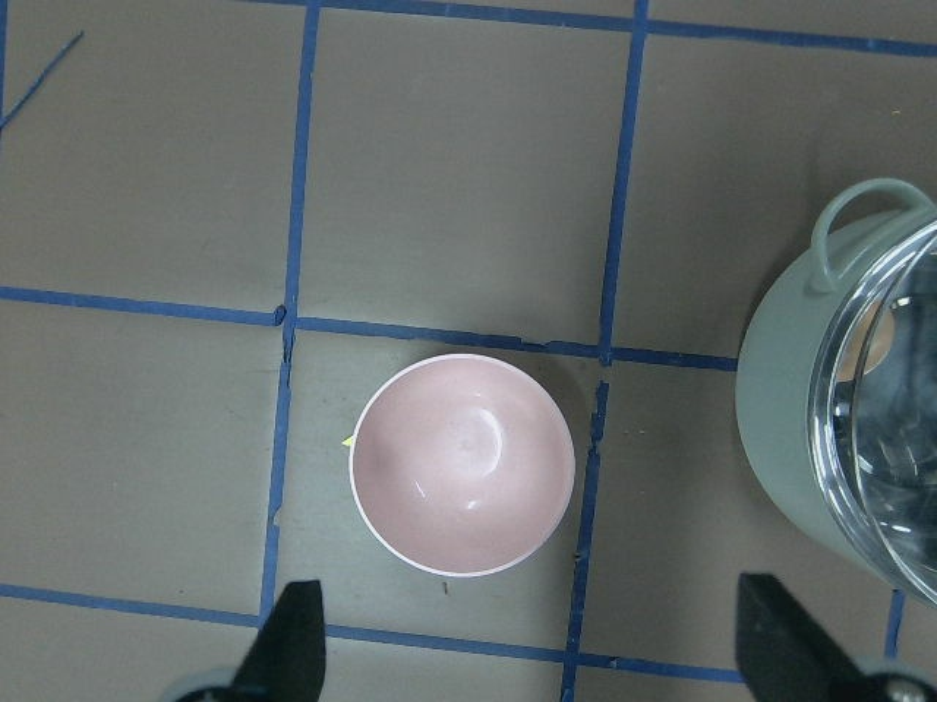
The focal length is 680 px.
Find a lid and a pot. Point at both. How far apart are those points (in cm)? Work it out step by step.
Lid: at (883, 408), depth ≈ 46.1 cm
Pot: at (838, 359), depth ≈ 37.5 cm
Offset across the image ≈ 8.5 cm
Depth offset = 46.1 - 37.5 = 8.6 cm
Distance = √(offset across the image² + depth offset²) = √(8.5² + 8.6²) = 12.1 cm
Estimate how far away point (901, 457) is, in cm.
45.8
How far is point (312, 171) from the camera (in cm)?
50.5
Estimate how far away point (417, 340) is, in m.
0.510
